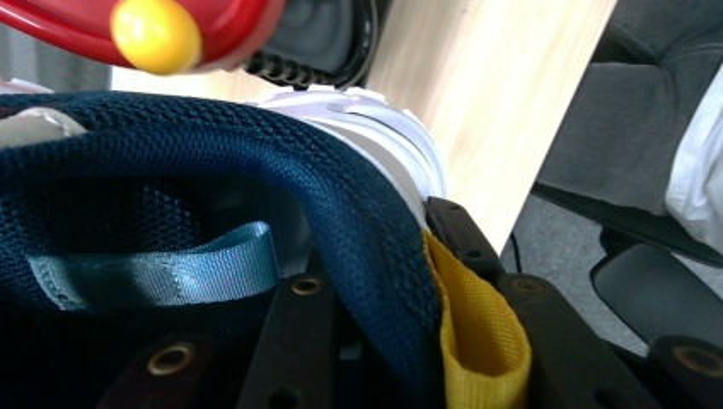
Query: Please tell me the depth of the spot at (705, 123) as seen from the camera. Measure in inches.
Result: approx. 17.2 in
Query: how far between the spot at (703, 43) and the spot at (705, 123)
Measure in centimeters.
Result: approx. 10.6 cm
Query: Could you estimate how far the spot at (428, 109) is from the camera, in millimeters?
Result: approx. 460 mm
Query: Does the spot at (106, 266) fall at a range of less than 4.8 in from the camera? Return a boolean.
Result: true
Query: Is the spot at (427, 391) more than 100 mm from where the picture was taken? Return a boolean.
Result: false
